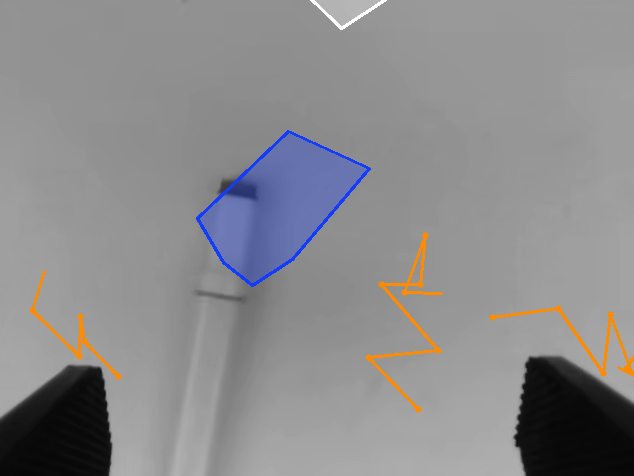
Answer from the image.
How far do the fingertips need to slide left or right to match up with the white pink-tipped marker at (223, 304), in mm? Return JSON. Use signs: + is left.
{"left_mm": 26}
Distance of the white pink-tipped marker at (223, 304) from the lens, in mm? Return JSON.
{"estimate_mm": 197}
